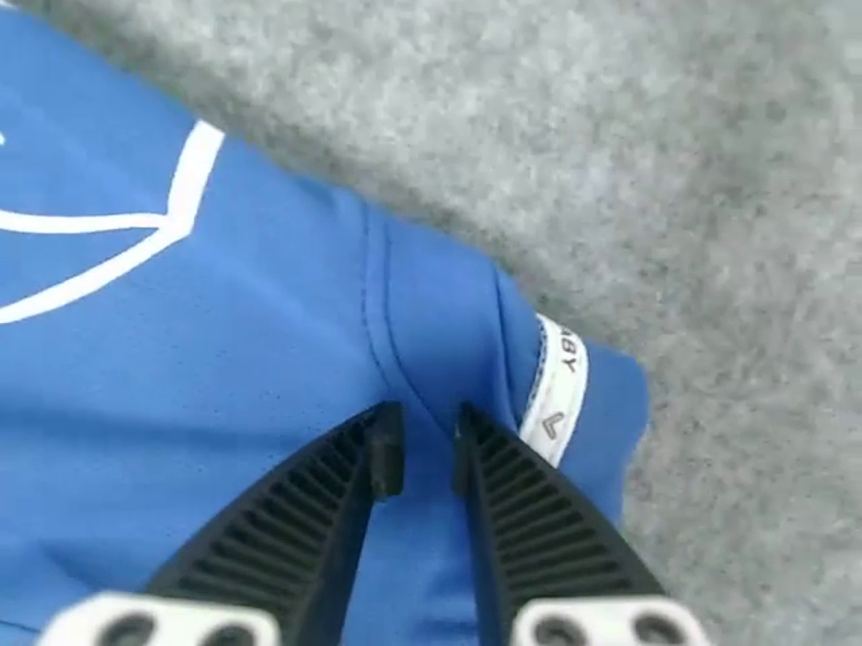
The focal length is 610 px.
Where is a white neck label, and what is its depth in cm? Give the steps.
Location: (555, 390)
Edges: (532, 388), (584, 396)
Span in the image = sqrt((584 - 532)**2 + (396 - 388)**2) = 53 px
Actual span ~ 1.1 cm
Depth = focal length * actual span / span in the image = 610 * 1.1 / 53 = 12.7 cm
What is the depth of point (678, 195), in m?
0.13
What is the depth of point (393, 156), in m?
0.12
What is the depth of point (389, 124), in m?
0.12
